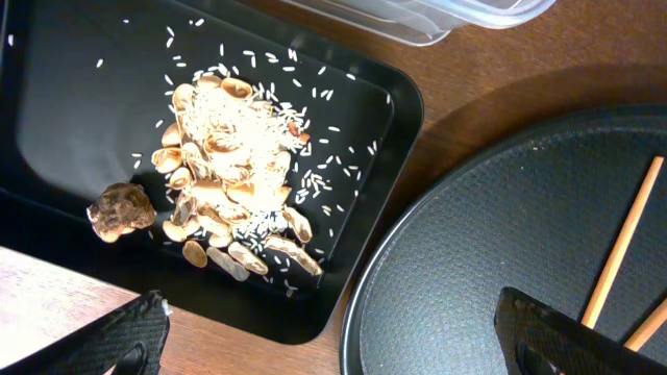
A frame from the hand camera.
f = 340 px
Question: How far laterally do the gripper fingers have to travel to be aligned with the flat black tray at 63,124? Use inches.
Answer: 7.3 in to the left

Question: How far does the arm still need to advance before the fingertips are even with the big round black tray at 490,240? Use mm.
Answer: 134 mm

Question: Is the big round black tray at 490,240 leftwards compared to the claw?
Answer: Nope

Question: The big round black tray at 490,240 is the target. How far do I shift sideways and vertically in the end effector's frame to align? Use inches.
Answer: 4.5 in to the right and 2.8 in down

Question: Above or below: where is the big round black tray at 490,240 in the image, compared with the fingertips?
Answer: Above

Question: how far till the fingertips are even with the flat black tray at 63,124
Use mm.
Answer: 155 mm

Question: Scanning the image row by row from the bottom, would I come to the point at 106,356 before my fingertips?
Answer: Yep

